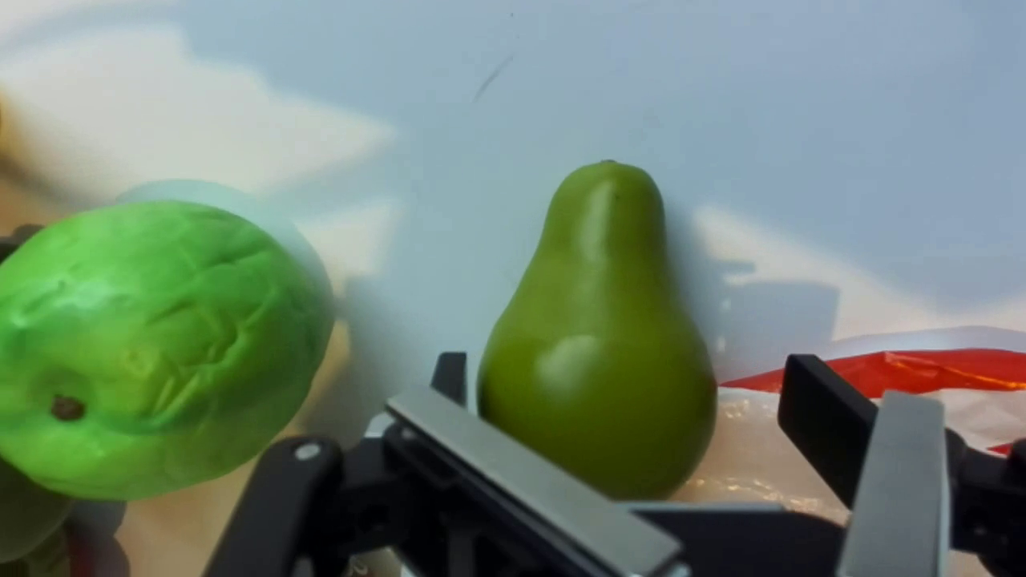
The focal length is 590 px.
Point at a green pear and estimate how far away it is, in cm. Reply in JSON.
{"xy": [597, 344], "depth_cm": 13.7}
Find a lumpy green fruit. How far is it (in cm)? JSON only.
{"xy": [161, 336], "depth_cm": 13.1}
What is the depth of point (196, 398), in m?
0.136
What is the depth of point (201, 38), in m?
0.171
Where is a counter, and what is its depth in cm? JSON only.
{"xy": [721, 95], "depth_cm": 17.2}
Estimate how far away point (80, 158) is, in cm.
18.3
